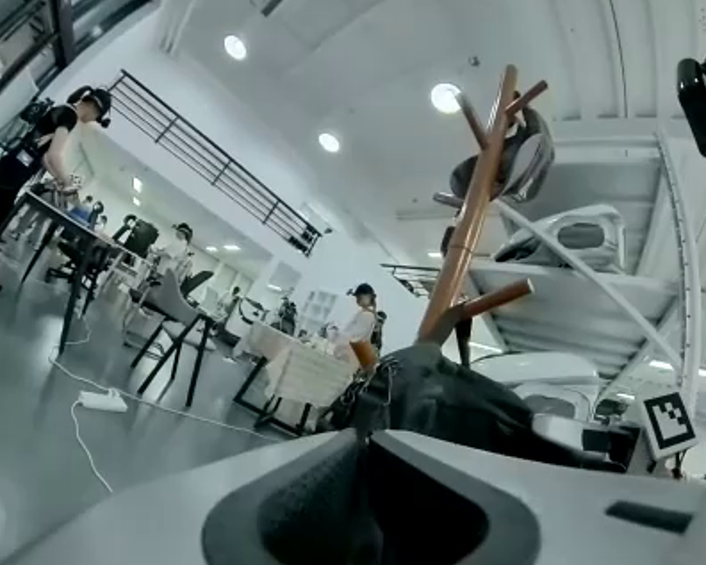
From the lens, the bag at (457, 403) is about 0.21 meters away.
Of the two, pixel (209, 98) and pixel (566, 298), the farther is pixel (209, 98).
Pixel (186, 359) has a depth from the camera of 2.41 meters.
Measured point to point, the bag at (457, 403) and pixel (186, 359) are 2.90 meters apart.
distance from pixel (566, 298) to pixel (209, 98) is roughly 6.15 meters
Seen from the camera, pixel (262, 348) lies at a depth of 1.96 meters.
Pixel (139, 147) sits 3.70 meters from the camera.
The z-distance from the camera to pixel (255, 352) is 2.01 meters.
